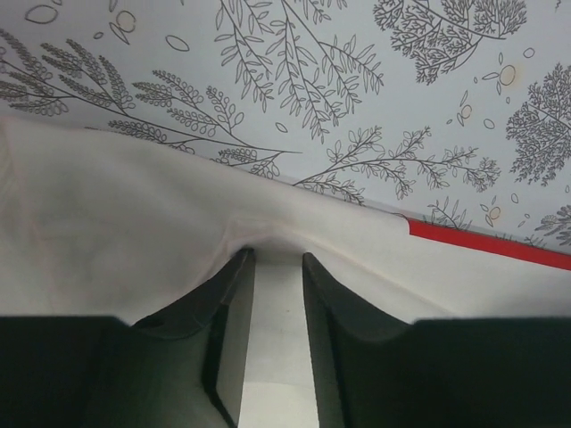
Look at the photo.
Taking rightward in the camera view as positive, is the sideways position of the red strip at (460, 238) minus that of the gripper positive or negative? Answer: Positive
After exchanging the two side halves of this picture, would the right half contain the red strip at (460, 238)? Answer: No
